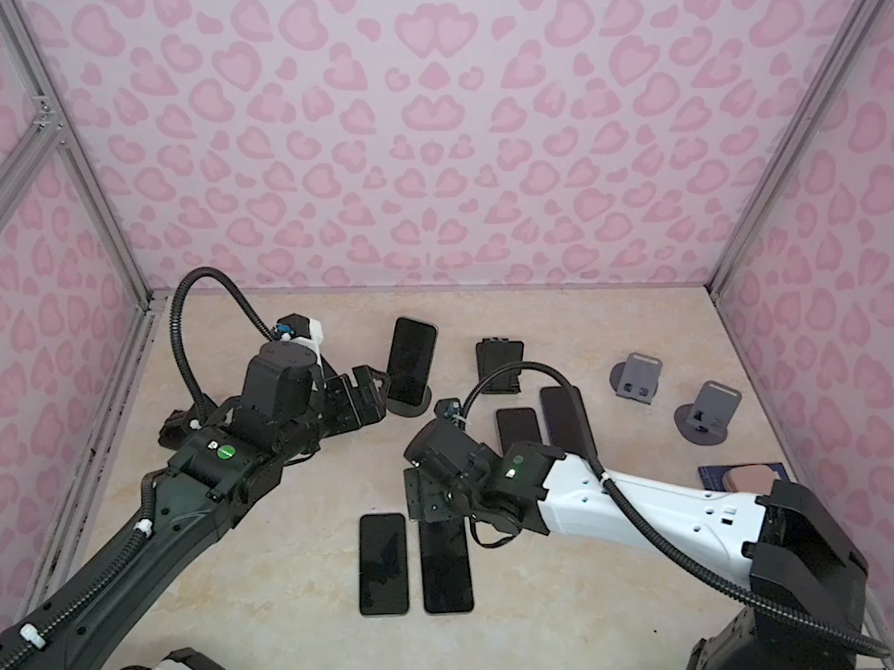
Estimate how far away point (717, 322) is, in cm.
119.2
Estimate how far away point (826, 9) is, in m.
0.861
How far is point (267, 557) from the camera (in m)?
0.885
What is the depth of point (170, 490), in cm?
50.9
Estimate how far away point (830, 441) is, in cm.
97.7
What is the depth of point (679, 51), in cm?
91.5
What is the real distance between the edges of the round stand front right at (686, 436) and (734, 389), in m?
0.108
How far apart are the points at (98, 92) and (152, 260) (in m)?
0.345
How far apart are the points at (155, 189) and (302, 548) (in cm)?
67.2
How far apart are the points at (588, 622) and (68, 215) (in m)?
1.032
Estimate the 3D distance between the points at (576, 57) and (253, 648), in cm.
97.3
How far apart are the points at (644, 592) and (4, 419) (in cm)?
94.4
